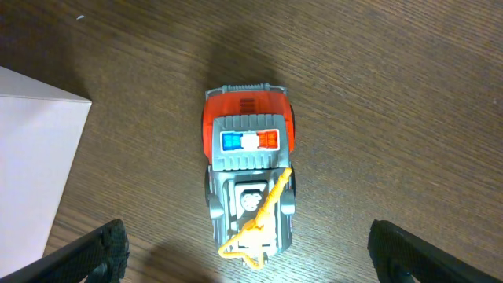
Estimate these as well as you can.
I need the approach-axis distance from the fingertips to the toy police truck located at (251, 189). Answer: 0.04 metres
